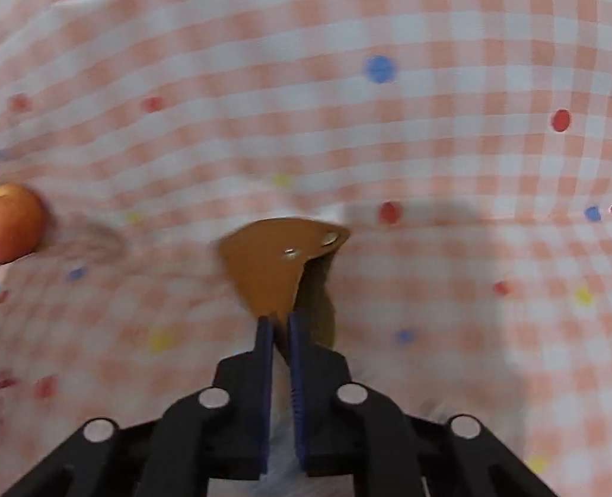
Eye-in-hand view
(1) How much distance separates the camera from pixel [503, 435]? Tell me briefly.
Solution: The picture puts pixel [503, 435] at a depth of 12.7 cm.
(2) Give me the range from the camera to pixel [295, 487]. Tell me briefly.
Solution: The camera sees pixel [295, 487] at a depth of 12.0 cm.
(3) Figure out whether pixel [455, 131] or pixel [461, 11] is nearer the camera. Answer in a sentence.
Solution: When pixel [461, 11] and pixel [455, 131] are compared by distance to the camera, the closer is pixel [461, 11].
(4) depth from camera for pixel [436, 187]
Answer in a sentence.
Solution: From the viewpoint of this photo, pixel [436, 187] is 21.8 cm away.
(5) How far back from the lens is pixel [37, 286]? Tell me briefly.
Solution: The scene depth at pixel [37, 286] is 21.6 cm.
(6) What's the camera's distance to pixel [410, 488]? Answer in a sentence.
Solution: Judging by eye, pixel [410, 488] is 4.9 cm from the camera.
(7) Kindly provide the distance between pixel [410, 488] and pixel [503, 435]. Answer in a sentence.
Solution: Measured point to point, pixel [410, 488] and pixel [503, 435] are 11.2 cm apart.
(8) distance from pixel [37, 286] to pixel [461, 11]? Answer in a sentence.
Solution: A straight line from pixel [37, 286] to pixel [461, 11] would be 31.9 cm long.
